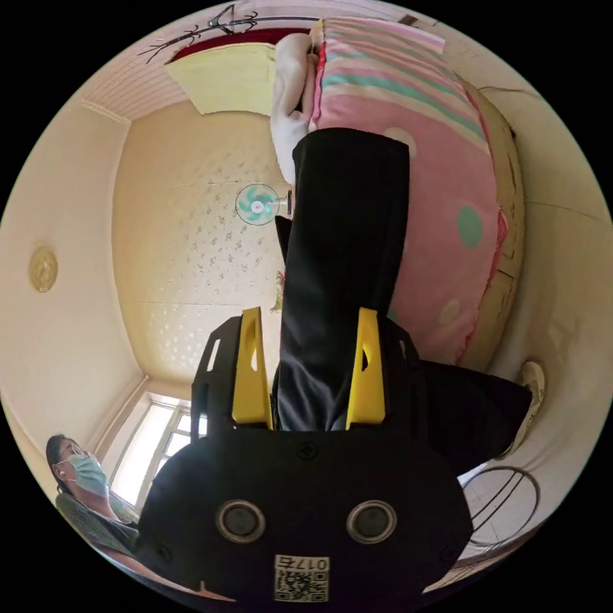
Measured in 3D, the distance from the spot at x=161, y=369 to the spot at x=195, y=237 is 2.16 m.
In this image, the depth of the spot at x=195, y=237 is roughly 1.64 m.
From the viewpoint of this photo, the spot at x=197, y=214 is 1.54 m away.
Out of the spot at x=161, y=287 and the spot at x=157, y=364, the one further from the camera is the spot at x=157, y=364.
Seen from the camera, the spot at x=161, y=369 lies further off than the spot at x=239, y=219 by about 0.60 m.
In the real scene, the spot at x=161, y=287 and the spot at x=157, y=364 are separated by 1.35 m, point to point.
